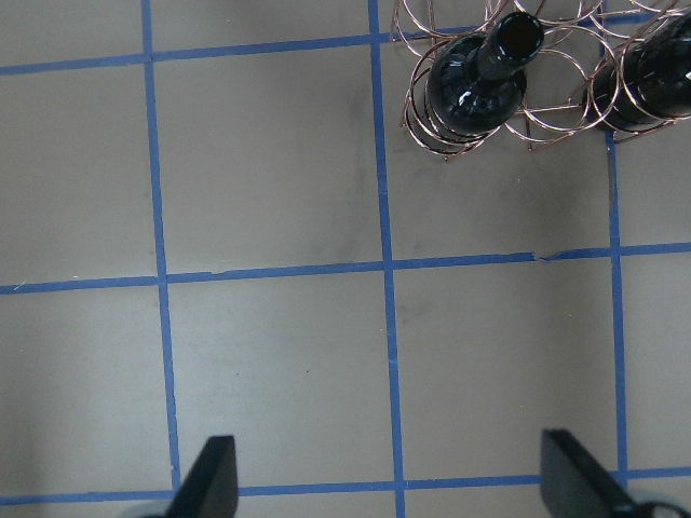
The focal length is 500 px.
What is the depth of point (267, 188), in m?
0.534
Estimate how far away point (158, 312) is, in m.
0.544
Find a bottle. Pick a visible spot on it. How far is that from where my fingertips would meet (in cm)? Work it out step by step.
Where the fingertips would meet: pixel (385, 443), depth ≈ 16.0 cm
Bottle: pixel (476, 81), depth ≈ 33.9 cm
Ahead = object depth − fingertip depth = 33.9 − 16.0 = 17.9 cm
Right of the fingertips ≈ 7.4 cm
Down from the fingertips ≈ -17.9 cm
Straight-line distance = √(ahead² + right² + down²) = √(17.9² + 7.4² + (-17.9)²) = 26.4 cm
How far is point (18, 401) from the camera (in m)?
0.555
